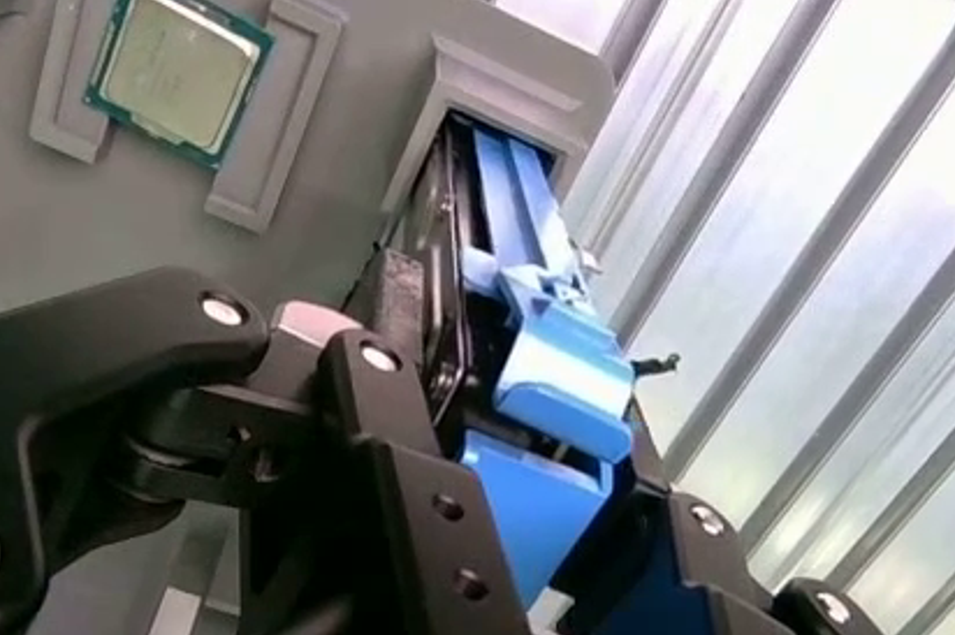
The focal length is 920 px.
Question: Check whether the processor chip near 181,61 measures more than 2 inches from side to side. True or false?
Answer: false

